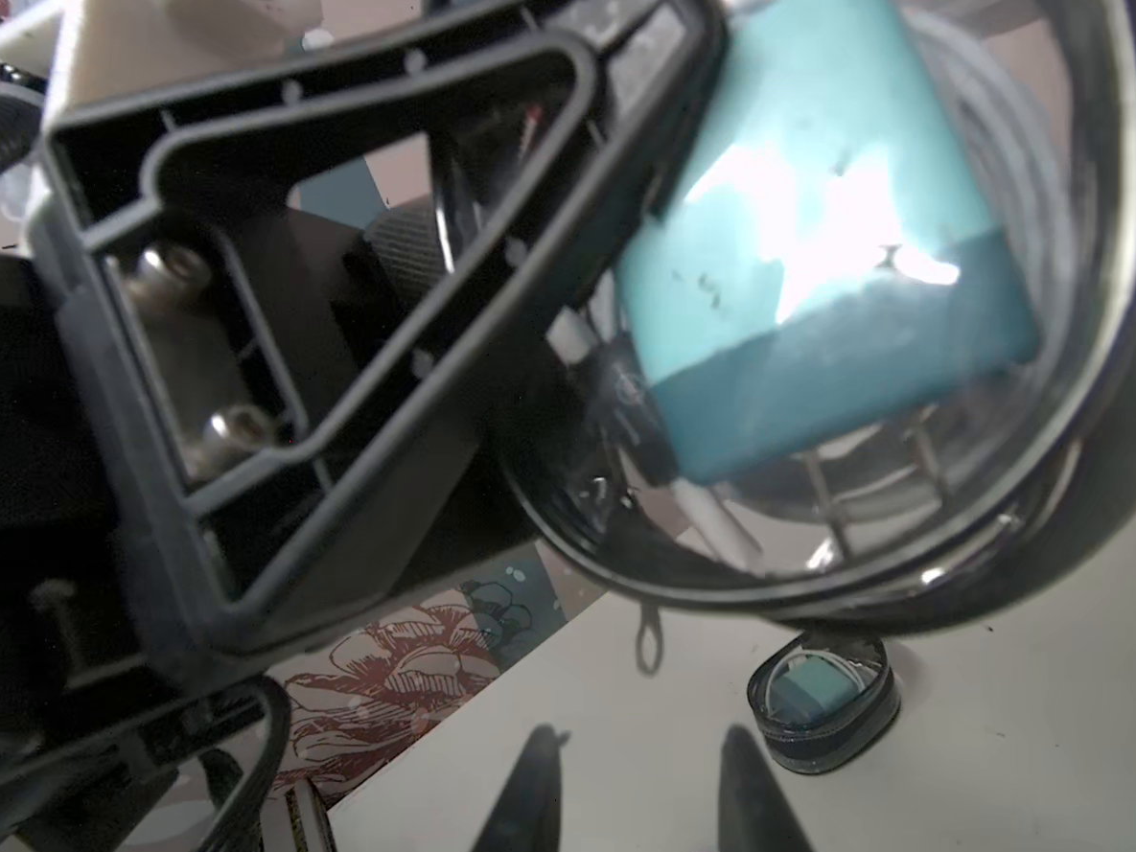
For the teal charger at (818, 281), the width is 0.039 meters.
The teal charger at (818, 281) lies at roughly 0.067 meters from the camera.
